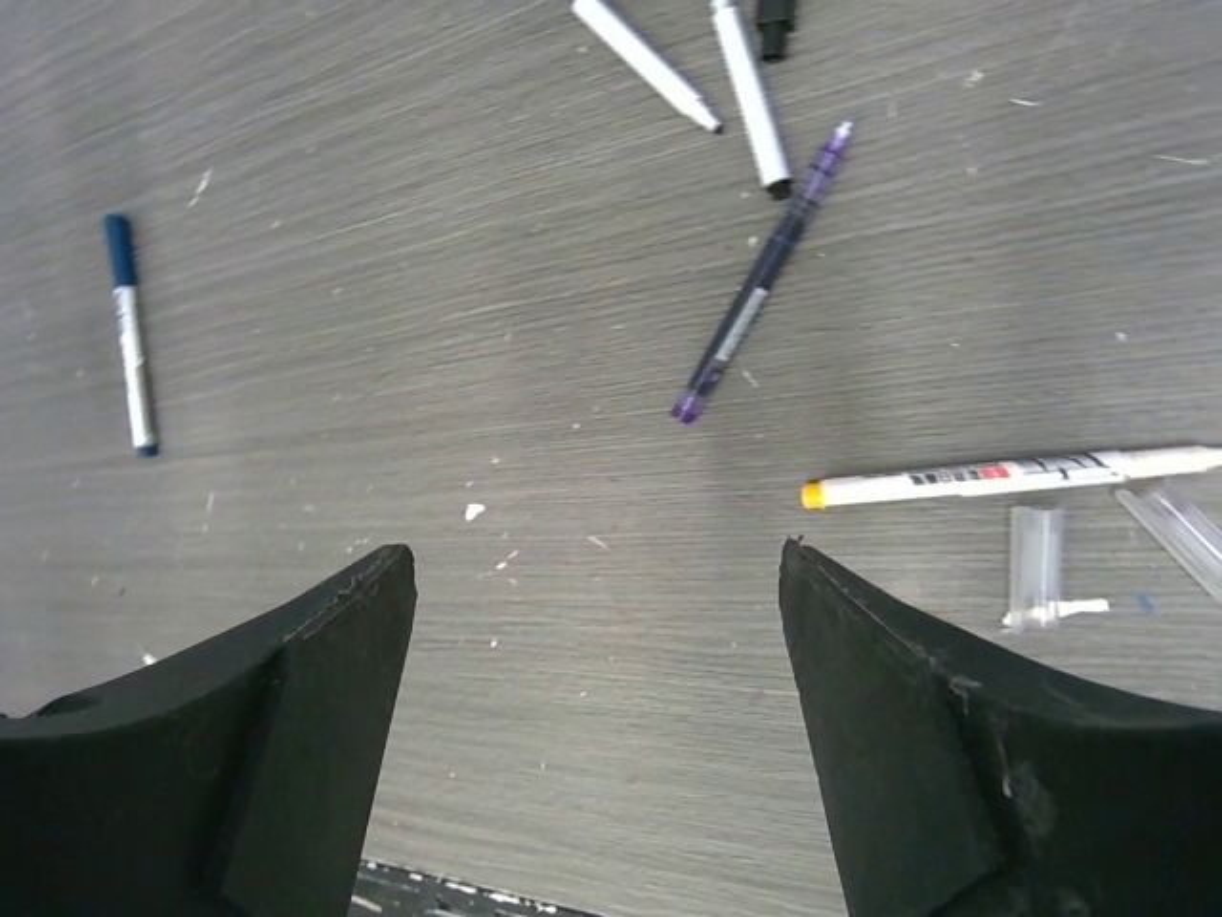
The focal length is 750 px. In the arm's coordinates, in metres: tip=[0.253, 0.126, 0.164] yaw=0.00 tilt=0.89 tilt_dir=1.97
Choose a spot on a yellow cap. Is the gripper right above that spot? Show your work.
Yellow cap: pixel (812, 491)
Spot straight below the gripper: (770, 485)
Offset right in the picture ≈ 0.017 m
Offset up in the picture ≈ -0.001 m
Picture right, in the arm's axes = (cos(yaw), sin(yaw)) = (cos(0.00), sin(0.00)) = (1.000, 0.000)
Picture up, in the arm's axes = (-sin(yaw), cos(yaw)) = (0.000, 1.000)
Move = offset right * picture right + offset up * picture up = 0.017 * (1.000, 0.000) + (-0.001) * (0.000, 1.000) = (0.017, -0.001) m
New position = tip + move = (0.253, 0.126) + (0.017, -0.001) = (0.270, 0.125) m
Distance to move = sqrt(0.017^2 + (-0.001)^2) = 0.017 m
Lined up (within 0.02 m)? 0.017 < 0.02, so yes
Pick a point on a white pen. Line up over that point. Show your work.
White pen: pixel (684, 104)
Spot straight below the gripper: (770, 485)
Offset right in the picture ≈ -0.032 m
Offset up in the picture ≈ 0.142 m
Picture right, in the arm's axes = (cos(yaw), sin(yaw)) = (cos(0.00), sin(0.00)) = (1.000, 0.000)
Picture up, in the arm's axes = (-sin(yaw), cos(yaw)) = (0.000, 1.000)
Move = offset right * picture right + offset up * picture up = -0.032 * (1.000, 0.000) + 0.142 * (0.000, 1.000) = (-0.032, 0.142) m
New position = tip + move = (0.253, 0.126) + (-0.032, 0.142) = (0.221, 0.268) m
Distance to move = sqrt((-0.032)^2 + 0.142^2) = 0.146 m
Lined up already (within 0.02 m)? 0.146 >= 0.02, so no
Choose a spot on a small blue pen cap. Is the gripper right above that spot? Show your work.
Small blue pen cap: pixel (117, 224)
Spot straight below the gripper: (770, 485)
Offset right in the picture ≈ -0.374 m
Offset up in the picture ≈ 0.135 m
Picture right, in the arm's axes = (cos(yaw), sin(yaw)) = (cos(0.00), sin(0.00)) = (1.000, 0.000)
Picture up, in the arm's axes = (-sin(yaw), cos(yaw)) = (0.000, 1.000)
Move = offset right * picture right + offset up * picture up = -0.374 * (1.000, 0.000) + 0.135 * (0.000, 1.000) = (-0.374, 0.135) m
New position = tip + move = (0.253, 0.126) + (-0.374, 0.135) = (-0.121, 0.261) m
Distance to move = sqrt((-0.374)^2 + 0.135^2) = 0.398 m
Lined up (within 0.02 m)? 0.398 >= 0.02, so no
